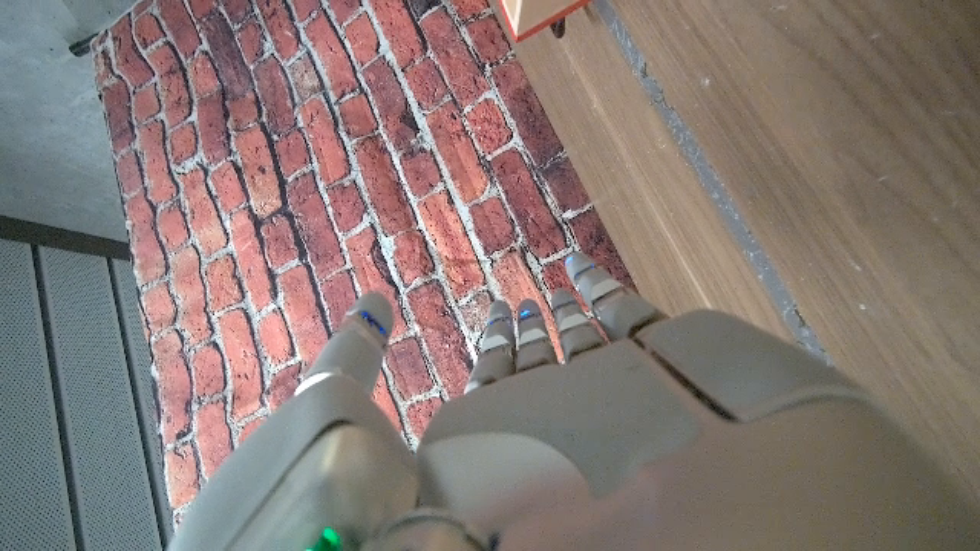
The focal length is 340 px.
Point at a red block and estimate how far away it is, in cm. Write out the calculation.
Location: (532, 213)
Edge pixels: (503, 153), (553, 252)
Size in the image = √((553 - 503)² + (252 - 153)²) = 111 px
Actual size ≈ 17.8 cm
Distance = focal length × actual size / size in the image = 340 × 17.8 / 111 = 54.5 cm
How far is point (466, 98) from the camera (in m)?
0.597
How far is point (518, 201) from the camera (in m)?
0.555
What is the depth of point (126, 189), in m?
0.685
